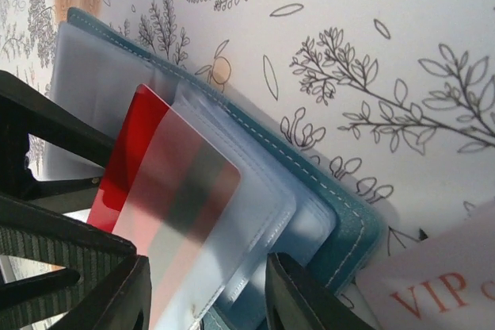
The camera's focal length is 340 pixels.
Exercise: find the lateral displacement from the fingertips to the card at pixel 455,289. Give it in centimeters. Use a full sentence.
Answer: To line the gripper up with the card at pixel 455,289, it needs to move 4.9 cm to the right.
